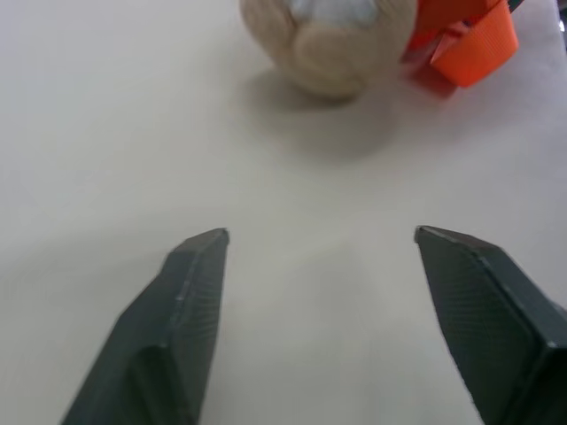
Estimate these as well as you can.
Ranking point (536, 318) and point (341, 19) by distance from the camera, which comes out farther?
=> point (341, 19)
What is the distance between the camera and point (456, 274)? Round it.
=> ~3 inches
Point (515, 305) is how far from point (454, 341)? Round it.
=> ~1 inch
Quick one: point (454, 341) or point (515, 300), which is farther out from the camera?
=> point (454, 341)
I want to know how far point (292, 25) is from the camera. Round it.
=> ~6 inches
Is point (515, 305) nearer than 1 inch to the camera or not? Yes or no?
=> no
